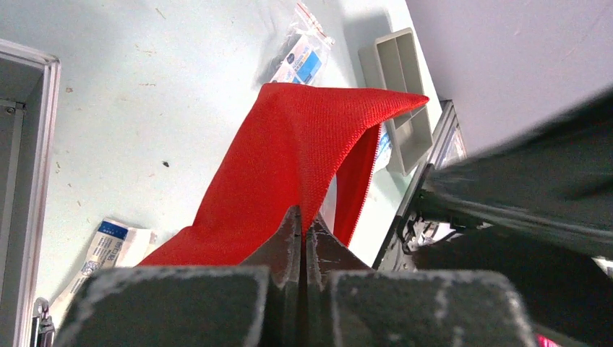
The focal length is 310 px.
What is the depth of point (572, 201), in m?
0.09
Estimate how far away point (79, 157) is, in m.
0.24
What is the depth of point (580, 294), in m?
0.12
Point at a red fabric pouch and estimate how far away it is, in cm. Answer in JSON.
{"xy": [307, 135], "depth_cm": 13.5}
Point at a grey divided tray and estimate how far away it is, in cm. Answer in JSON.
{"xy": [388, 58], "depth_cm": 53.2}
